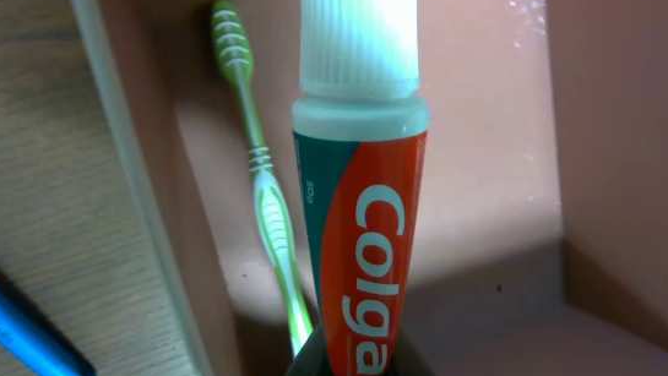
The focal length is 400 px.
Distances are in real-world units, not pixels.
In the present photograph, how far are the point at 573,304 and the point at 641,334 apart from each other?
0.134 feet

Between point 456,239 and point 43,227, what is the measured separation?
0.188 metres

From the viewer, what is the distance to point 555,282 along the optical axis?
0.229 m

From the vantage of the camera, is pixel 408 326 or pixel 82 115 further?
pixel 408 326

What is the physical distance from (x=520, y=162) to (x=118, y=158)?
19.4 centimetres

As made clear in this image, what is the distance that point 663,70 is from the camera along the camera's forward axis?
15.0 centimetres

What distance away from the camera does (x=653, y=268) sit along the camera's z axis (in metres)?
0.176

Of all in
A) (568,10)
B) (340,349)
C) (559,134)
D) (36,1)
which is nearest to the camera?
(340,349)

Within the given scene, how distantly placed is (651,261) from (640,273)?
0.010 meters

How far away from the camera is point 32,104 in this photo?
0.513 feet

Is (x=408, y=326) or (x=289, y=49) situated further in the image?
(x=408, y=326)

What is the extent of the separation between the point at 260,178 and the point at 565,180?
16.6 cm

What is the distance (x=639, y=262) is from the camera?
0.183 metres

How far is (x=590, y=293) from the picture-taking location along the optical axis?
21.6 centimetres

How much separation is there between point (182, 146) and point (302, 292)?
8.5 cm

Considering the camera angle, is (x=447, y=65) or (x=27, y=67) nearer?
(x=27, y=67)

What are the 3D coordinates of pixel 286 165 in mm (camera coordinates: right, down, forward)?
(-21, -10, 182)

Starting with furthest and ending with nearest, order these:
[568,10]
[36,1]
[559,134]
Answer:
[559,134]
[568,10]
[36,1]

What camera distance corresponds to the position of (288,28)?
174mm

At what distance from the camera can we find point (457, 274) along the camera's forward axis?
21.2cm

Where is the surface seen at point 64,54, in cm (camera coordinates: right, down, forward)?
(-10.3, -5.1, 15.7)

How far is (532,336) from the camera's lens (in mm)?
218

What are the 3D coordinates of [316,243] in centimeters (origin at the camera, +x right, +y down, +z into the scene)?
(-0.3, 0.9, 6.3)
